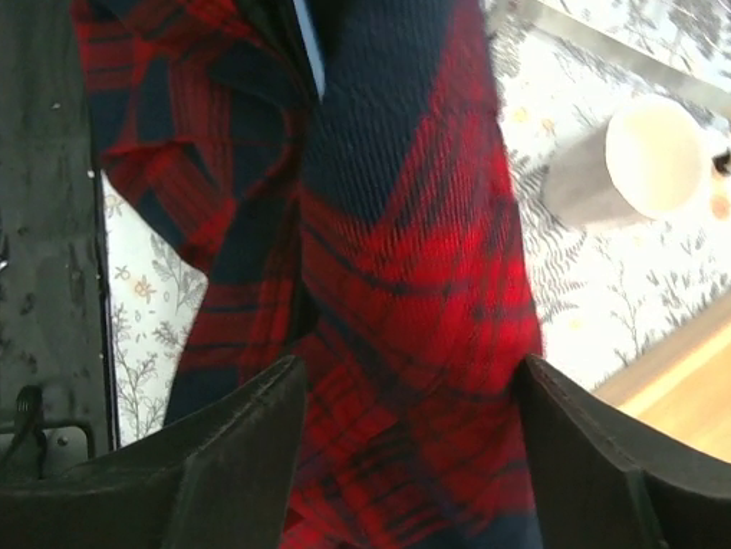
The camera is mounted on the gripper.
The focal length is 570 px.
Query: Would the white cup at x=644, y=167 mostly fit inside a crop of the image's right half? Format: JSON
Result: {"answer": "yes"}
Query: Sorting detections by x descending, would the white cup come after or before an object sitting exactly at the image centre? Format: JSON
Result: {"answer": "before"}
